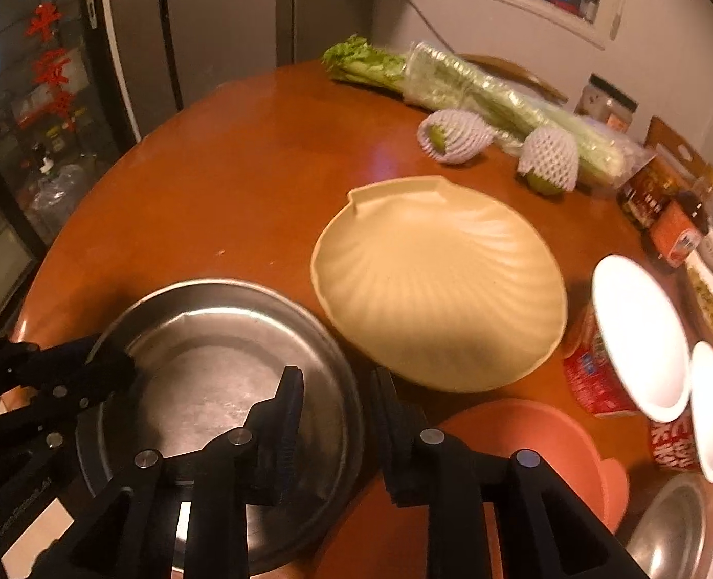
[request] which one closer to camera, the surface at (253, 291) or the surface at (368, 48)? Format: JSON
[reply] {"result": "surface at (253, 291)"}
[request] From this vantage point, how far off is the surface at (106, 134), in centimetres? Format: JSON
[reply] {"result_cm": 107.2}
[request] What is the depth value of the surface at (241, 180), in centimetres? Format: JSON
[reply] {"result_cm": 22.7}
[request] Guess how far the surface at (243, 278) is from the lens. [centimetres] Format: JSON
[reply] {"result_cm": 17.5}
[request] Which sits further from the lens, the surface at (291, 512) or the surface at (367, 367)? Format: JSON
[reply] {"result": "surface at (367, 367)"}
